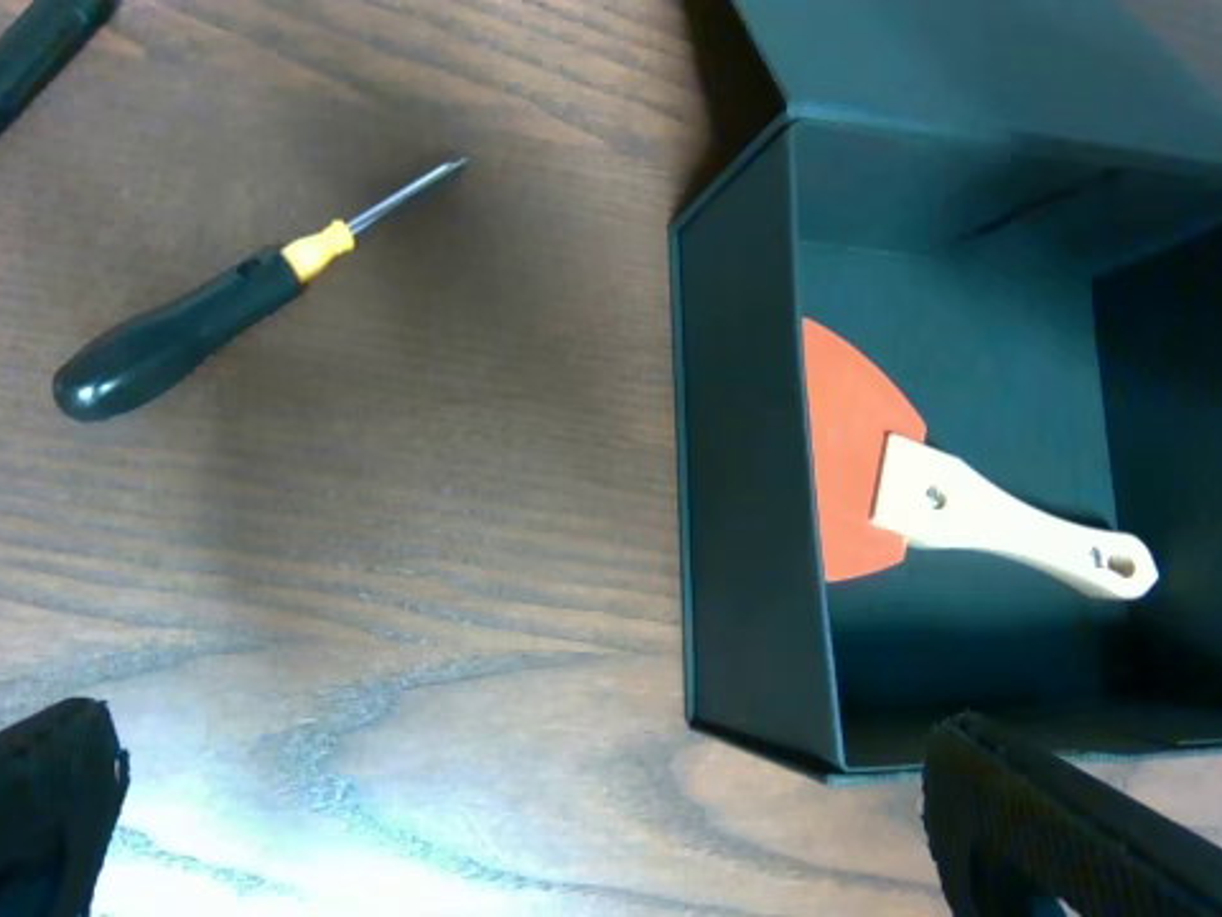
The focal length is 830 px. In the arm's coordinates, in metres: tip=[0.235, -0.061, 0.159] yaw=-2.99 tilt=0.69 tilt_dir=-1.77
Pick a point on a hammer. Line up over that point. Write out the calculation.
Hammer: at (49, 47)
Spot straight below the gripper: (372, 664)
Offset right in the image ≈ -0.109 m
Offset up in the image ≈ 0.186 m
Image right, in the arm's axes = (cos(yaw), sin(yaw)) = (cos(-2.99), sin(-2.99)) = (-0.989, -0.151)
Image up, in the arm's axes = (-sin(yaw), cos(yaw)) = (0.151, -0.989)
Move = offset right * image right + offset up * image up = -0.109 * (-0.989, -0.151) + 0.186 * (0.151, -0.989) = (0.136, -0.167) m
New position = tip + move = (0.235, -0.061) + (0.136, -0.167) = (0.371, -0.228) m
Distance to move = sqrt(0.136^2 + (-0.167)^2) = 0.215 m
Lined up already (within 0.02 m)? 0.215 >= 0.02, so no
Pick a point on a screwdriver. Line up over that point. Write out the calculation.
Screwdriver: at (146, 355)
Spot straight below the gripper: (372, 664)
Offset right in the image ≈ -0.071 m
Offset up in the image ≈ 0.088 m
Image right, in the arm's axes = (cos(yaw), sin(yaw)) = (cos(-2.99), sin(-2.99)) = (-0.989, -0.151)
Image up, in the arm's axes = (-sin(yaw), cos(yaw)) = (0.151, -0.989)
Move = offset right * image right + offset up * image up = -0.071 * (-0.989, -0.151) + 0.088 * (0.151, -0.989) = (0.084, -0.076) m
New position = tip + move = (0.235, -0.061) + (0.084, -0.076) = (0.319, -0.137) m
Distance to move = sqrt(0.084^2 + (-0.076)^2) = 0.113 m
Lined up already (within 0.02 m)? 0.113 >= 0.02, so no
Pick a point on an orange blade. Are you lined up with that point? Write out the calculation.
Orange blade: at (864, 408)
Spot straight below the gripper: (372, 664)
Offset right in the image ≈ 0.172 m
Offset up in the image ≈ 0.092 m
Image right, in the arm's axes = (cos(yaw), sin(yaw)) = (cos(-2.99), sin(-2.99)) = (-0.989, -0.151)
Image up, in the arm's axes = (-sin(yaw), cos(yaw)) = (0.151, -0.989)
Move = offset right * image right + offset up * image up = 0.172 * (-0.989, -0.151) + 0.092 * (0.151, -0.989) = (-0.156, -0.117) m
New position = tip + move = (0.235, -0.061) + (-0.156, -0.117) = (0.079, -0.178) m
Distance to move = sqrt((-0.156)^2 + (-0.117)^2) = 0.195 m
Lined up (within 0.02 m)? 0.195 >= 0.02, so no
